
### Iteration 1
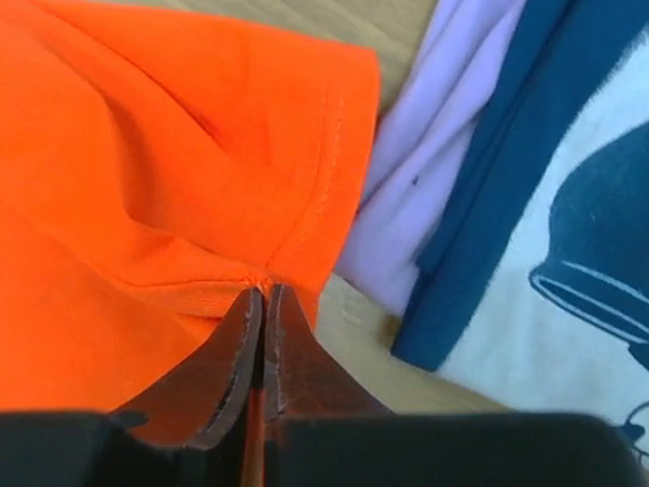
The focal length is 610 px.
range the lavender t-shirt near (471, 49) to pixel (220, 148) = 3.8 inches
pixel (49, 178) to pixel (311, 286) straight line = 3.7 inches
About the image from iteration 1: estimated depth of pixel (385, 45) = 9.0 inches
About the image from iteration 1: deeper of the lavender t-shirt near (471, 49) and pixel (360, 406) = The lavender t-shirt near (471, 49)

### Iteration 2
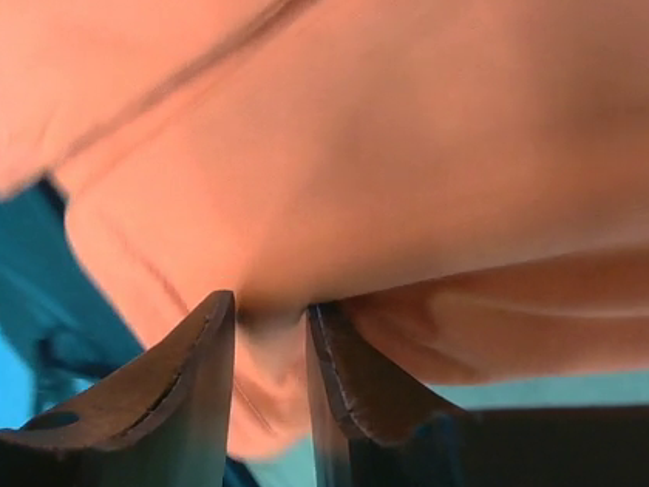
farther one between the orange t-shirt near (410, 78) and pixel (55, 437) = The orange t-shirt near (410, 78)
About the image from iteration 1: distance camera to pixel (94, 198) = 7.7 inches
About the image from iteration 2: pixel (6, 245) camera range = 9.9 inches
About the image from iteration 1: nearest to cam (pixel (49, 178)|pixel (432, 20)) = Pixel (49, 178)
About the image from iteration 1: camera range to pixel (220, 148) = 7.9 inches
